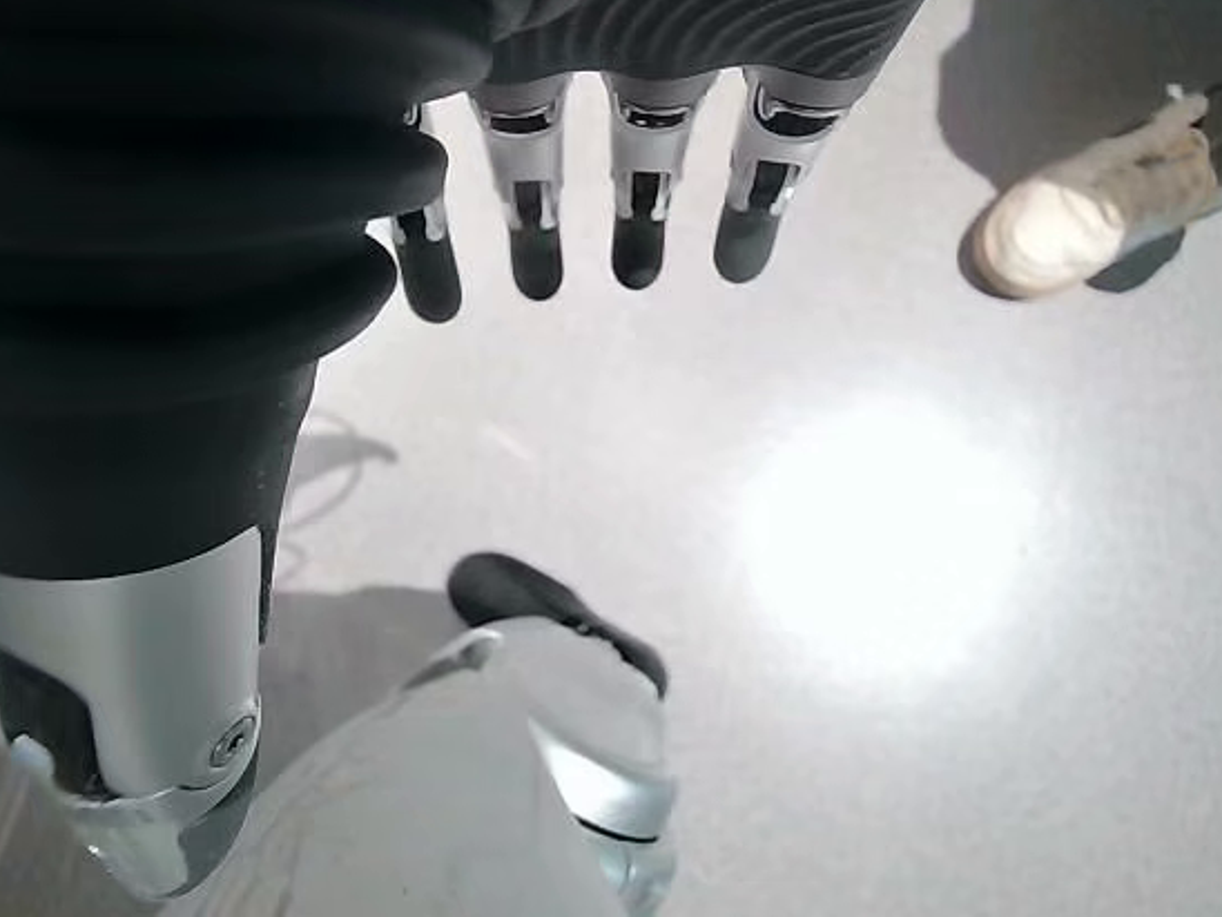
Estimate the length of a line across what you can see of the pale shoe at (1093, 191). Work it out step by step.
Real size ≈ 9.0 cm
Edges: (1072, 154), (1130, 253)
Size in pixels = √((1130 − 1072)² + (253 − 154)²) = 115 px
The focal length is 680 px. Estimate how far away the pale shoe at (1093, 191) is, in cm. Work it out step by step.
Depth = focal length × real size ÷ size in pixels = 680 × 9.0 ÷ 115 = 53.2 cm
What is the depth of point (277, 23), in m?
0.040
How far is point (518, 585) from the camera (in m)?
0.556
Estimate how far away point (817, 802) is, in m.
0.529
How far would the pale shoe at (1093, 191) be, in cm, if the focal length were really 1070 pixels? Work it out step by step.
Depth = focal length × real size ÷ size in pixels = 1070 × 9.0 ÷ 115 = 83.7 cm
